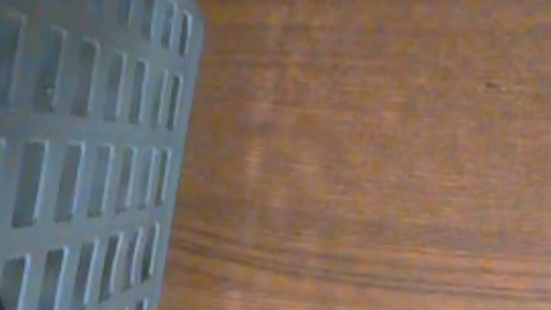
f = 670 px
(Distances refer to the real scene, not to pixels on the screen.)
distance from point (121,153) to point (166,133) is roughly 5.3 cm
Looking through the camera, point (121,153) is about 30.0 cm away.
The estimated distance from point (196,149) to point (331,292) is 11.0 cm.
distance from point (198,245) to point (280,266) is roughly 4.8 cm
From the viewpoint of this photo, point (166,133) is 35.1 cm away.
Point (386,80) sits 35.4 cm from the camera.
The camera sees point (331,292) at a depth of 35.9 cm.
